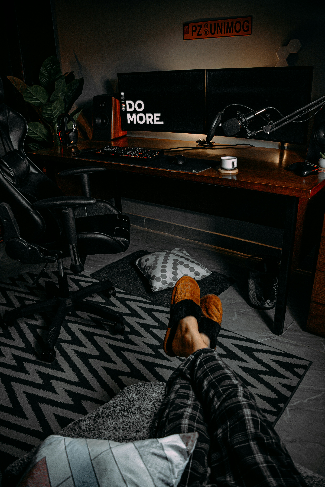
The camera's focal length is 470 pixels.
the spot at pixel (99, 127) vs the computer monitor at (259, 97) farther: the spot at pixel (99, 127)
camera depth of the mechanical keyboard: 2.6 metres
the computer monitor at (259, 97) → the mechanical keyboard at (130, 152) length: 0.7 metres
